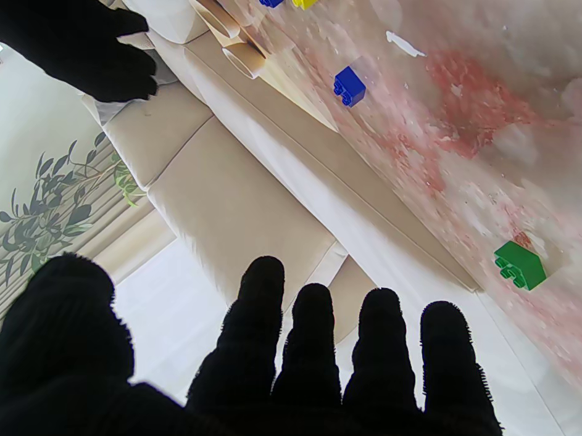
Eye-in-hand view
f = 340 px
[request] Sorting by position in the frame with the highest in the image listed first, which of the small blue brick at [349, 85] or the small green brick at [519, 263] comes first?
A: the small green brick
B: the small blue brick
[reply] B
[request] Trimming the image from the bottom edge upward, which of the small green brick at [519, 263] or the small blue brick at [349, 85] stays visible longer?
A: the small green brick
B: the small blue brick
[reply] B
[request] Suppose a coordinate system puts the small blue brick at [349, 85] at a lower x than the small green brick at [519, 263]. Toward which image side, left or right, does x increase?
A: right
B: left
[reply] A
